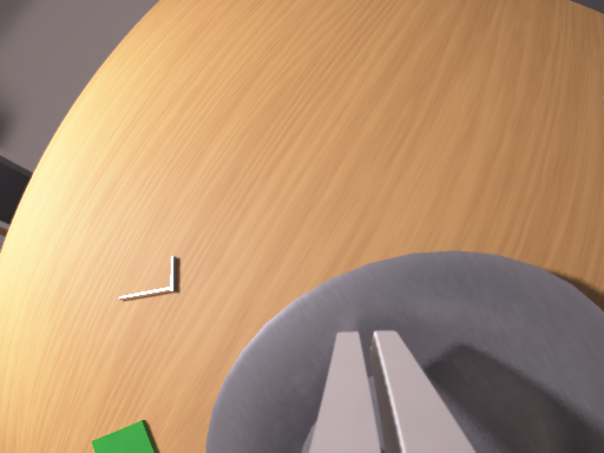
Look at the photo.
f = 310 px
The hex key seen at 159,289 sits 15.9 centimeters from the camera.
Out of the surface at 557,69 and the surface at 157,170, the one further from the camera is the surface at 157,170.
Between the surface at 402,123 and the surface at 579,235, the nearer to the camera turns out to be the surface at 579,235.
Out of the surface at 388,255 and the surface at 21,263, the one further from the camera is the surface at 21,263.
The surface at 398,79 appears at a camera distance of 14.8 centimeters.
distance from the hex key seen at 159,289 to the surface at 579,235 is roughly 20.5 centimeters
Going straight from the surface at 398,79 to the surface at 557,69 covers 9.3 centimeters.
